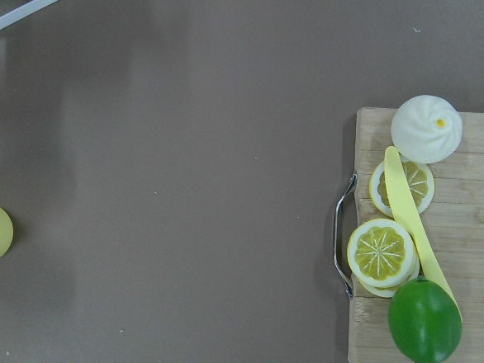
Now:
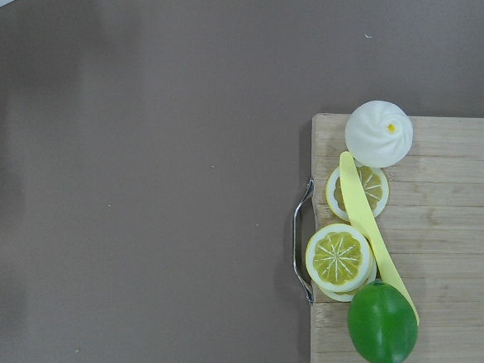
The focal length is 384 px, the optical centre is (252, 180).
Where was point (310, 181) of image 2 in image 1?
[354, 175]
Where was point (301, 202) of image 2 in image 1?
[343, 196]
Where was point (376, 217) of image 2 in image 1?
[420, 213]
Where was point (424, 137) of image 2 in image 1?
[473, 133]
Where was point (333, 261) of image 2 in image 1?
[375, 255]
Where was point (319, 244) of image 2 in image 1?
[361, 238]
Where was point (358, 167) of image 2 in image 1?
[404, 163]
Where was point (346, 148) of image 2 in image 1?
[392, 143]
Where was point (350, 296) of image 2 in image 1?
[391, 292]
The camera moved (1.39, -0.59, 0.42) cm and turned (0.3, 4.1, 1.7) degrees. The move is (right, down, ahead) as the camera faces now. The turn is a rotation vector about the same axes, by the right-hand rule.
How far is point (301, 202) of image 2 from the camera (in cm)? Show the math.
Match in image 1: (343, 196)
Lens distortion: small
Corrected for the turn = (343, 196) rotated by (-0.3, -4.1, -1.7) degrees = (315, 196)
Parallax in x = 315 - 301 = 14 px
Pixels from centre = 315 - 252 = 63 px
Depth = (focal length × move right - pixels from centre × move ahead) / parallax = (384 × 1.39 - 63 × 0.42) / 14 = (533.76 - 26.46) / 14 = 507.3 / 14 = 36.2 cm
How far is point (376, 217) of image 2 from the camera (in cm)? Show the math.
Match in image 1: (420, 213)
Lens distortion: small
Corrected for the turn = (420, 213) rotated by (-0.3, -4.1, -1.7) degrees = (389, 210)
Parallax in x = 389 - 376 = 13 px
Pixels from centre = 389 - 252 = 137 px
Depth = (focal length × move right - pixels from centre × move ahead) / parallax = (384 × 1.39 - 137 × 0.42) / 13 = (533.76 - 57.54) / 13 = 476.22 / 13 = 36.6 cm
